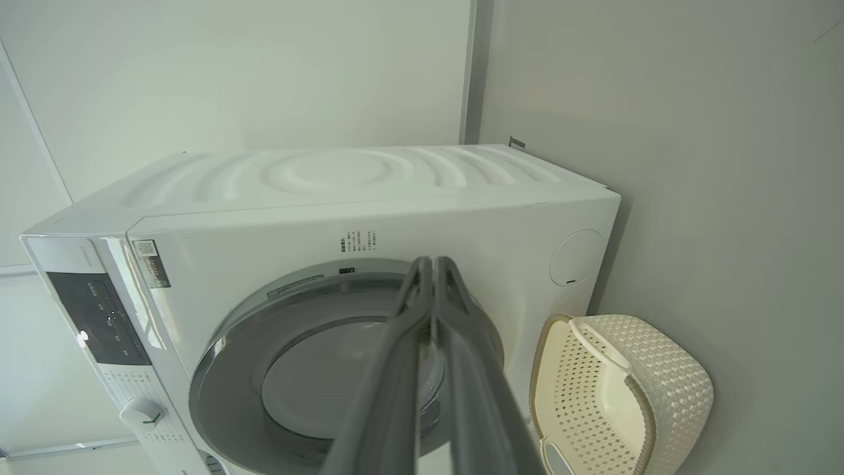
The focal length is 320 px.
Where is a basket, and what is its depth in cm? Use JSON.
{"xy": [596, 388], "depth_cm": 56.8}
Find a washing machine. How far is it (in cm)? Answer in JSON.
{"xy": [224, 266], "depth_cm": 38.3}
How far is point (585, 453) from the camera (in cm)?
53.6
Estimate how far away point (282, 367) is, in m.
0.46
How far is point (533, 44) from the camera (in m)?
0.69
